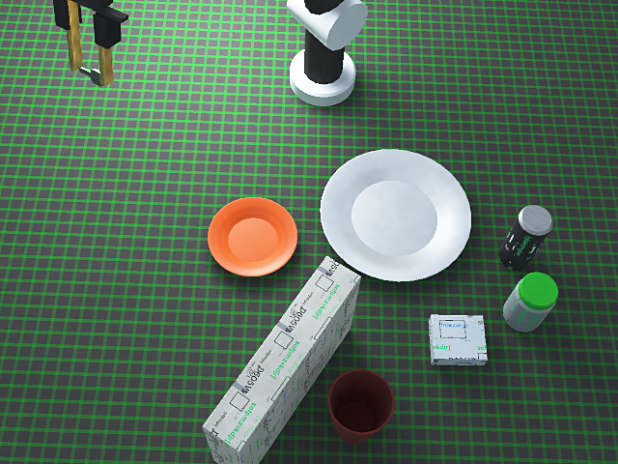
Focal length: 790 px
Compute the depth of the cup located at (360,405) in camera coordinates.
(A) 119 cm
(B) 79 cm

(A)

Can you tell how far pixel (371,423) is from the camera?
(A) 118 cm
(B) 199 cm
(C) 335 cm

(A)

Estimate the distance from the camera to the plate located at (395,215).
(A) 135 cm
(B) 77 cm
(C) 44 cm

(A)

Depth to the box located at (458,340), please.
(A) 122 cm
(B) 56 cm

(A)

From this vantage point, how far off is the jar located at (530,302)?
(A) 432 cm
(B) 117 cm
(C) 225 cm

(B)

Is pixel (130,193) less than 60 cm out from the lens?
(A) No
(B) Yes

(A)

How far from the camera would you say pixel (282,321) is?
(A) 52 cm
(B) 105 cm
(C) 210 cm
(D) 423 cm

(B)

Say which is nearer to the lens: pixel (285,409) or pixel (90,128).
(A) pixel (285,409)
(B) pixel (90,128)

(A)

